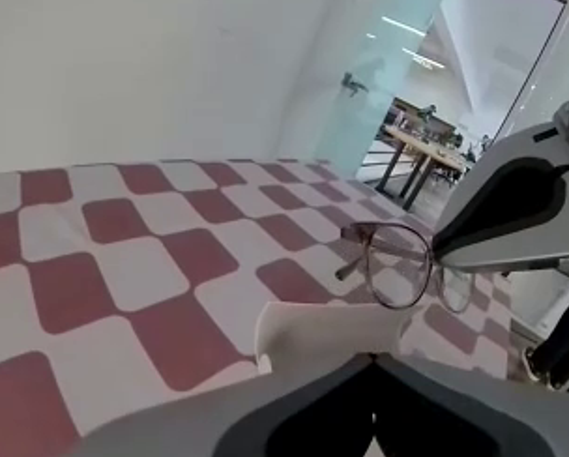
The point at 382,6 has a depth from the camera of 1303 millimeters.
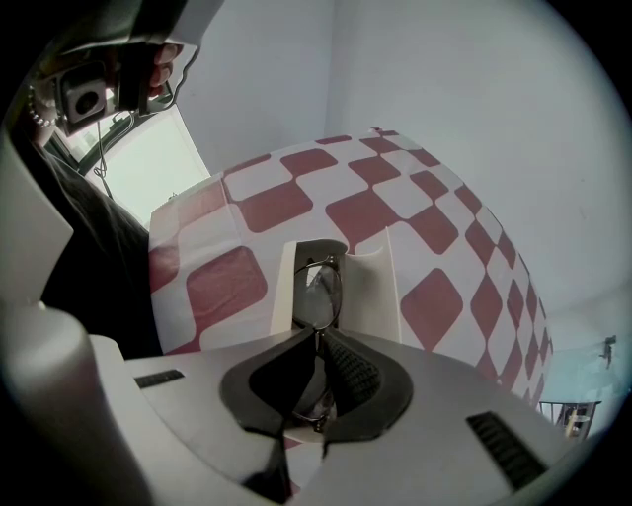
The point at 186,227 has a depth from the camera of 160 millimeters.
